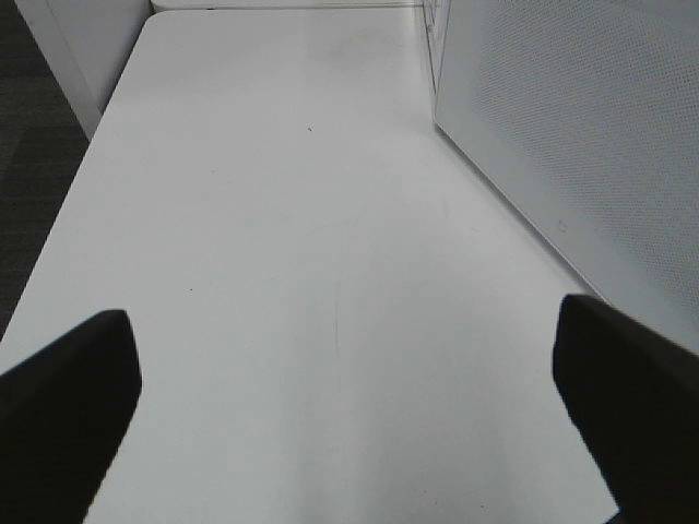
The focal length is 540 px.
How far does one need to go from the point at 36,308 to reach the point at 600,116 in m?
0.424

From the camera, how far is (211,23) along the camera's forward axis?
2.199 ft

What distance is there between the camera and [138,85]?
592mm

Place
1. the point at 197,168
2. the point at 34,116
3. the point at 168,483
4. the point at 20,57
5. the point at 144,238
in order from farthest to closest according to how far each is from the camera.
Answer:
the point at 20,57
the point at 34,116
the point at 197,168
the point at 144,238
the point at 168,483

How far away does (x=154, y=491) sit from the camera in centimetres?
33.3

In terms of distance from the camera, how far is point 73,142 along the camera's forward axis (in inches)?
65.21

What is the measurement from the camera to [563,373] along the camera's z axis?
0.393ft

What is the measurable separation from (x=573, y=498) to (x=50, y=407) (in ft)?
1.078

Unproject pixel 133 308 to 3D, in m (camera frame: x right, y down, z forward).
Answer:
(-0.164, 0.054, 0.415)

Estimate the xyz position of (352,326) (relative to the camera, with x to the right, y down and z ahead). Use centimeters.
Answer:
(0.4, 6.7, 40.2)

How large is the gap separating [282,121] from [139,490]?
35.5 centimetres

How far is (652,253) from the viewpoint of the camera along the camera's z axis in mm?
341

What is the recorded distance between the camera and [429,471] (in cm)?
33.8

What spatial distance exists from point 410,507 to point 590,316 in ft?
0.861

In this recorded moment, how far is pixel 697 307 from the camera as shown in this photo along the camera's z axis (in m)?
0.323

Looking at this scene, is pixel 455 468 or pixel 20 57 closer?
pixel 455 468

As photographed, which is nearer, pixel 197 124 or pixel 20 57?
pixel 197 124
